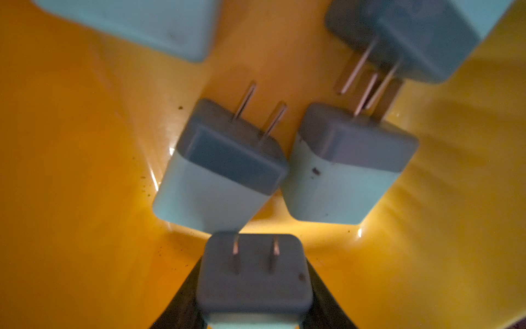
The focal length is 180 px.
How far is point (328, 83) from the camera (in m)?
0.079
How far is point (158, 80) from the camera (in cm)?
7.2
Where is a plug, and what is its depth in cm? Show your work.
Location: (227, 169)
Edges: (179, 138), (280, 182)
Apparent size = sqrt((280 - 179)^2 + (182 - 138)^2) = 110 px
True size: about 3.8 cm
Distance = focal length * true size / apparent size = 180 * 3.8 / 110 = 6.2 cm
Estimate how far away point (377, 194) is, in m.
0.078
